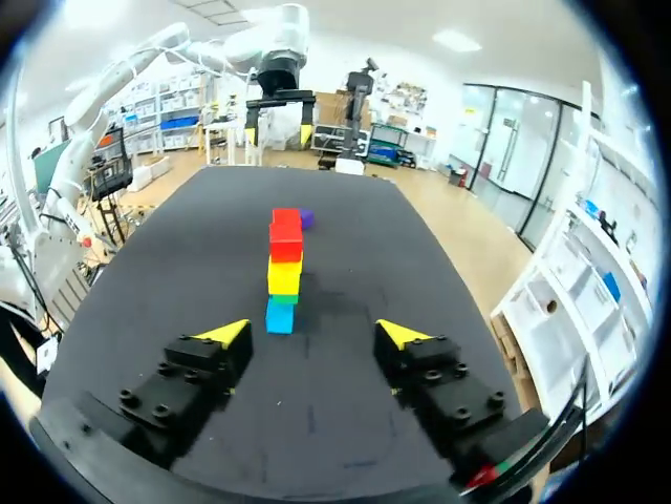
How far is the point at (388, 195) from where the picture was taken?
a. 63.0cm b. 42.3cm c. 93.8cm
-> a
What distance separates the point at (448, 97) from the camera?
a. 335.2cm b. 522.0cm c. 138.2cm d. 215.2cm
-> a
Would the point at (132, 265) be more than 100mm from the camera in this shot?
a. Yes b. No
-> a
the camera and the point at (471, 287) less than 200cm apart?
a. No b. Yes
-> b
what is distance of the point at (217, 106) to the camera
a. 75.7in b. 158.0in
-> a
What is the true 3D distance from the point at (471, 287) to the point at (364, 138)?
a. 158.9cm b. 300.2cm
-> b
